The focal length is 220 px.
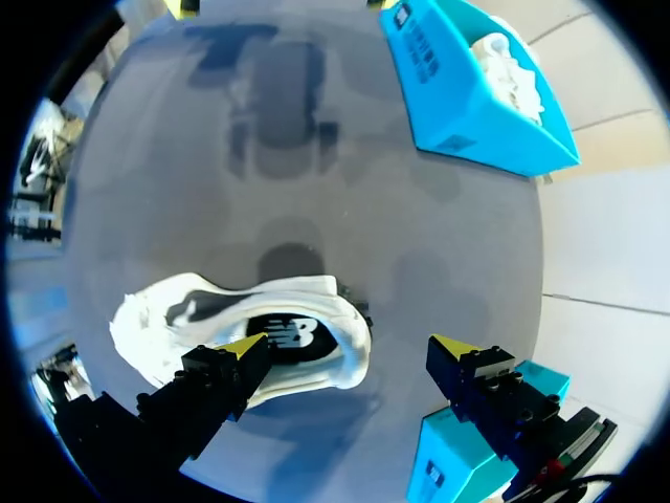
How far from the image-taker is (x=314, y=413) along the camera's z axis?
23.4 cm

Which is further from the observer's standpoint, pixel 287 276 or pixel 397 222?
pixel 397 222

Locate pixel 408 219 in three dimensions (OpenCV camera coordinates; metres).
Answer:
(0.071, -0.046, 0.259)

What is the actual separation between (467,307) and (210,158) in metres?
0.393

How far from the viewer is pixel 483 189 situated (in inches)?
11.48

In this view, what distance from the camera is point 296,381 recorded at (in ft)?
0.484

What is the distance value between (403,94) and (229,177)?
0.269m

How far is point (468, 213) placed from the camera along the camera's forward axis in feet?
0.929

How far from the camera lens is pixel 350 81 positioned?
9.35 inches

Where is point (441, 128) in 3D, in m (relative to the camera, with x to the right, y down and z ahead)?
(0.105, -0.149, 0.207)

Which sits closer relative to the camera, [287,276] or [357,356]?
[357,356]

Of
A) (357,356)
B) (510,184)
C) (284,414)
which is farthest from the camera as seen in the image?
(510,184)

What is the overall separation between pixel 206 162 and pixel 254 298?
0.580 feet

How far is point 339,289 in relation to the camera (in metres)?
0.238

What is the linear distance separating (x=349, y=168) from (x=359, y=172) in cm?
1.3

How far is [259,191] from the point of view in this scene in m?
0.216

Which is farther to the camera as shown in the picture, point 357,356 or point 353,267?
point 353,267

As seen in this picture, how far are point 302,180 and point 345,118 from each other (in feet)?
0.334

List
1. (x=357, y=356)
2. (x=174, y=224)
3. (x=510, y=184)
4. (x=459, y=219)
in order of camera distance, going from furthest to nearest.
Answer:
(x=510, y=184) → (x=459, y=219) → (x=174, y=224) → (x=357, y=356)

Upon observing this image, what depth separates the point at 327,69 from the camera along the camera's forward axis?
9.01 inches

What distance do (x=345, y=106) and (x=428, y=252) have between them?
21.7 cm

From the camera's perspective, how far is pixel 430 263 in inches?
10.52

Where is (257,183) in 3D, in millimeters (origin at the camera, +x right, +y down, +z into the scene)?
(-101, -80, 215)
